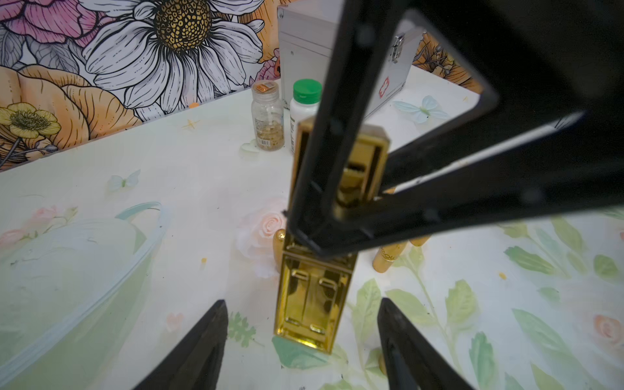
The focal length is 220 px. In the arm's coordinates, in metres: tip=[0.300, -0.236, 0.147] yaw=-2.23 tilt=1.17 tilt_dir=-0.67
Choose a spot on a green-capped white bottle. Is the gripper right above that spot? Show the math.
Green-capped white bottle: pixel (305, 97)
Going straight down, the gripper lands at: (301, 351)
Error right in the picture ≈ 0.002 m
Error up in the picture ≈ 0.256 m
Picture right, in the arm's axes = (cos(yaw), sin(yaw)) = (cos(-2.23), sin(-2.23)) = (-0.612, -0.790)
Picture up, in the arm's axes = (-sin(yaw), cos(yaw)) = (0.790, -0.612)
Move = error right × picture right + error up × picture up = 0.002 × (-0.612, -0.790) + 0.256 × (0.790, -0.612) = (0.201, -0.158) m
New position = tip + move = (0.300, -0.236) + (0.201, -0.158) = (0.501, -0.394) m
Length of the move = √(0.201² + (-0.158)²) = 0.256 m
Lined up (within 0.02 m)? 0.256 ≥ 0.02, so no
